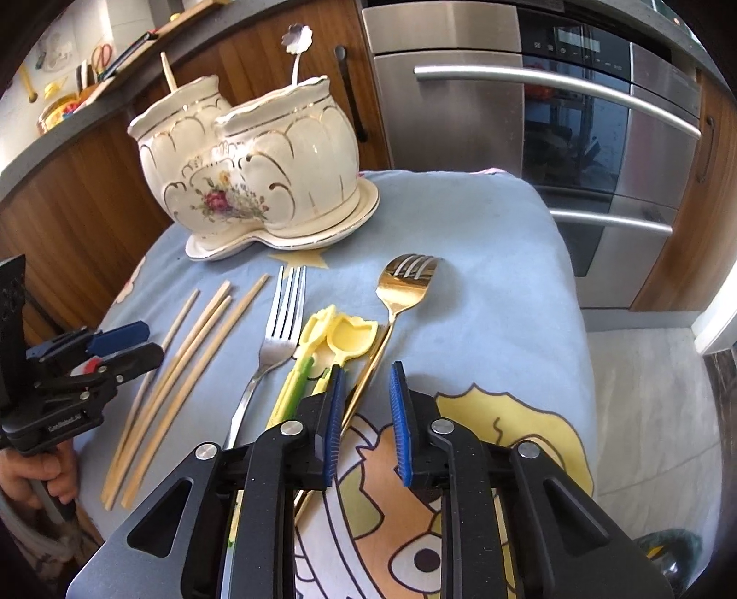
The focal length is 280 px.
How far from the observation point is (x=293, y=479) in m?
0.064

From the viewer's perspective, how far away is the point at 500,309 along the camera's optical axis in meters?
0.142

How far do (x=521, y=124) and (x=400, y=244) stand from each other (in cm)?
30.7

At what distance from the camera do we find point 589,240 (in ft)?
1.343

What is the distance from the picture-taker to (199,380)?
15.0cm

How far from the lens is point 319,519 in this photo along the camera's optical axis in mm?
93

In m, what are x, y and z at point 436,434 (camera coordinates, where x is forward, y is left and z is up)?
(0.075, -0.020, -0.038)

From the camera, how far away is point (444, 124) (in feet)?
1.083

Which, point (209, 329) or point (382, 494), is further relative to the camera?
point (209, 329)

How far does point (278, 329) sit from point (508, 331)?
13.0 centimetres

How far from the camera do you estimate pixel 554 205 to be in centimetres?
36.4

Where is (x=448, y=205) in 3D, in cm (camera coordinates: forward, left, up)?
(20.9, -6.3, 7.8)

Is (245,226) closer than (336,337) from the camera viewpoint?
No

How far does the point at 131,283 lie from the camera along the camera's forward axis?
253mm

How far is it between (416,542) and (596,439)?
0.091 meters

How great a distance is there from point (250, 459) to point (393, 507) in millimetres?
63

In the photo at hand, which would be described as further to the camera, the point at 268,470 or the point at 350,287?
the point at 350,287

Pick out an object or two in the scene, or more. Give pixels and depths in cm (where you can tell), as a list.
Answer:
- white two-pot ceramic utensil holder (257, 166): 14.0 cm
- silver fork (276, 340): 16.0 cm
- flower-topped spoon (297, 38)
- gold spork (401, 284): 14.4 cm
- steel oven (576, 137)
